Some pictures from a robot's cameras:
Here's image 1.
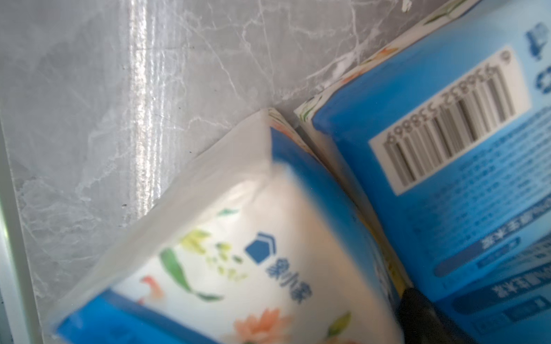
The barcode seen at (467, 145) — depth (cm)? Approximately 6.7 centimetres.
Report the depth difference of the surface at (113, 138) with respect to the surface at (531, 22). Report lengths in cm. Approximately 6.8 centimetres.
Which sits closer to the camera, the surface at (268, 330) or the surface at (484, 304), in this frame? The surface at (268, 330).
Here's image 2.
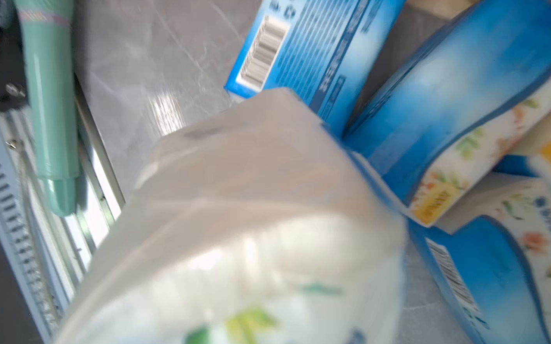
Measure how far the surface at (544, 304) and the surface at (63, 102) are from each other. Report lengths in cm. Approximately 38.3 centimetres.
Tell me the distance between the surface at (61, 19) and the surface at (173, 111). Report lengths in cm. Approximately 12.1 centimetres.
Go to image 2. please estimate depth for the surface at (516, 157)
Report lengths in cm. Approximately 15.9 centimetres.
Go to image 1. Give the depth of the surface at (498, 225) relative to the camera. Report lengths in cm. Approximately 7.8 centimetres.
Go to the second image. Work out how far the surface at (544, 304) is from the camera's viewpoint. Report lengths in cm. Approximately 15.7 centimetres.
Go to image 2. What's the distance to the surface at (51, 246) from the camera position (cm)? Approximately 26.8 centimetres.
